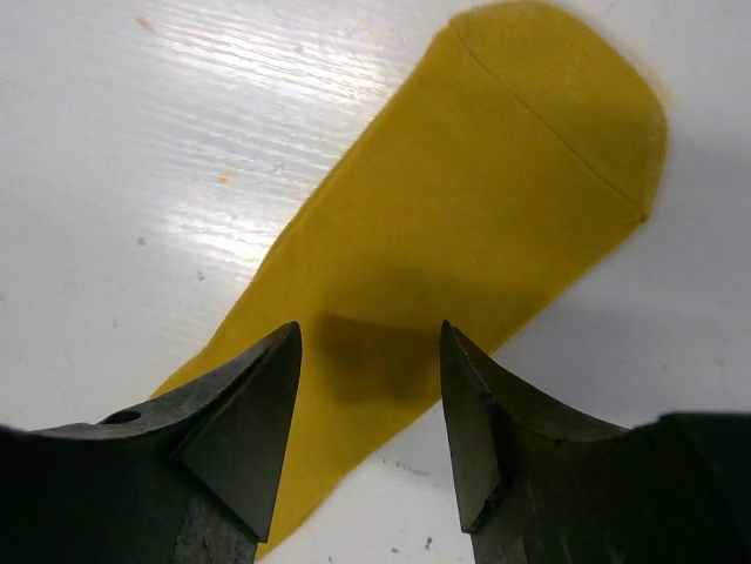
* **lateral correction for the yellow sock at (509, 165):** Right.
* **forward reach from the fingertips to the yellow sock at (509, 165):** 4.0 cm.
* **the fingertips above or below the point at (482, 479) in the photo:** Above.
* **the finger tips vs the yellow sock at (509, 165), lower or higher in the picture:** Lower.
